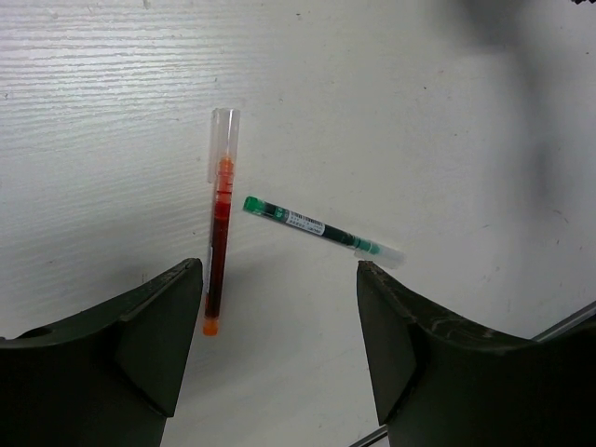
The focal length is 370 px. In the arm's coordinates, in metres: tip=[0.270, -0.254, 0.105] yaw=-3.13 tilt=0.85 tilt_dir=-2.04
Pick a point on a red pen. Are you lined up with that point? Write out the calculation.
Red pen: pixel (221, 252)
Going straight down, the gripper lands at: (217, 235)
Error right in the image ≈ 0.002 m
Error up in the image ≈ -0.012 m
Image right, in the arm's axes = (cos(yaw), sin(yaw)) = (cos(-3.13), sin(-3.13)) = (-1.000, -0.012)
Image up, in the arm's axes = (-sin(yaw), cos(yaw)) = (0.012, -1.000)
Move = error right × image right + error up × image up = 0.002 × (-1.000, -0.012) + (-0.012) × (0.012, -1.000) = (-0.002, 0.012) m
New position = tip + move = (0.270, -0.254) + (-0.002, 0.012) = (0.268, -0.242) m
Length of the move = √((-0.002)² + 0.012²) = 0.012 m
Lined up (within 0.02 m)? 0.012 < 0.02, so yes
